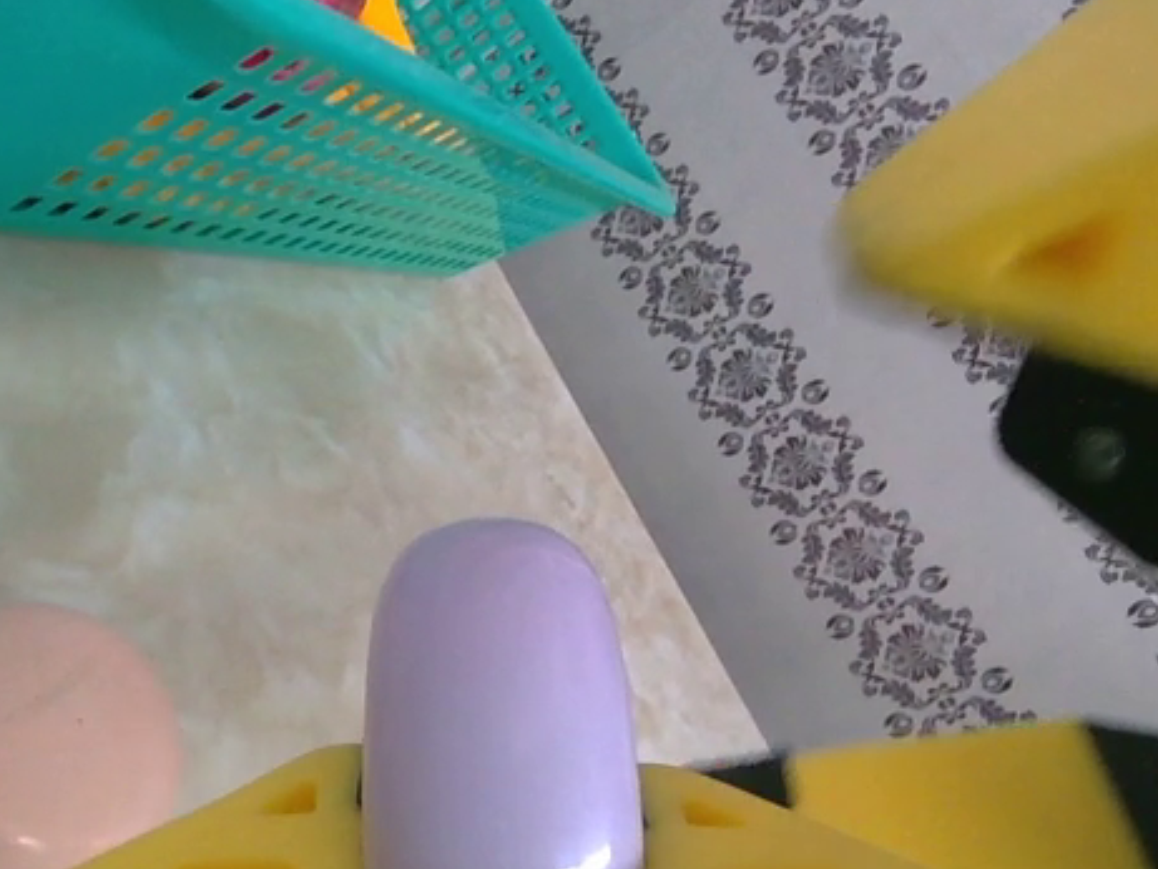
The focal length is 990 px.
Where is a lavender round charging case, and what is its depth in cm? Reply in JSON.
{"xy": [491, 674], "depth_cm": 6.8}
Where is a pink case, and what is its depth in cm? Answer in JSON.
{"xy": [26, 749], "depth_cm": 15.1}
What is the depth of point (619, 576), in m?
0.444
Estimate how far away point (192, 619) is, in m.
0.222
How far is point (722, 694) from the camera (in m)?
0.468
